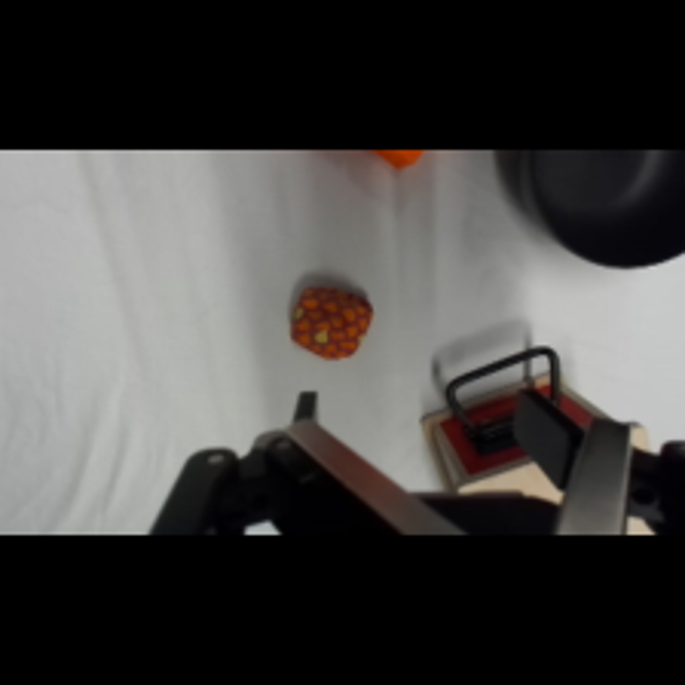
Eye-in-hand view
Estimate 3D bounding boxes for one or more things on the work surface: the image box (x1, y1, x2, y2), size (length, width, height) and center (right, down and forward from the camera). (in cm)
orange object: [291, 287, 373, 361], [6.1, 5.6, 5.2], [-1.1, -2.1, 32.3] cm

